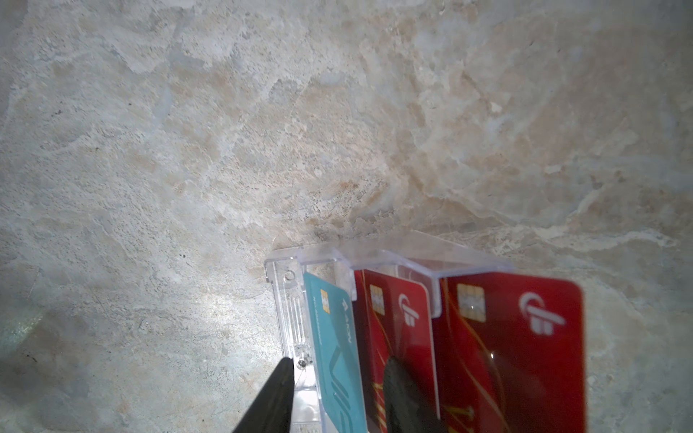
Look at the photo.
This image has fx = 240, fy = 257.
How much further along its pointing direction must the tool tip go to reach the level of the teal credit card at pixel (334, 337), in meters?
Approx. 0.026 m
